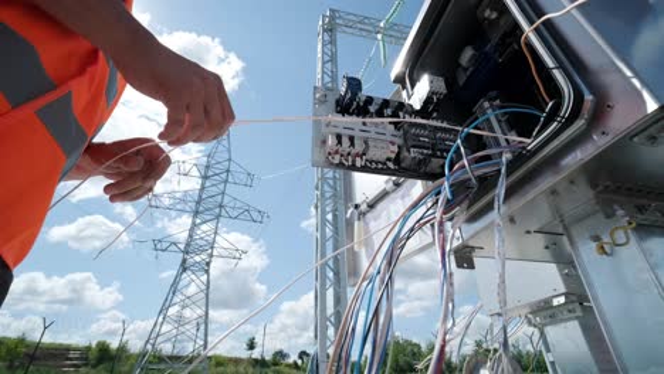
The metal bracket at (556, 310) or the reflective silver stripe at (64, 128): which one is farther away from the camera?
Of the metal bracket at (556, 310) and the reflective silver stripe at (64, 128), the more remote from the camera is the metal bracket.
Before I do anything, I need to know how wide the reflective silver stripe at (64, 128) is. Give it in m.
To fit around the reflective silver stripe at (64, 128), the fingers should spread 0.045 m.
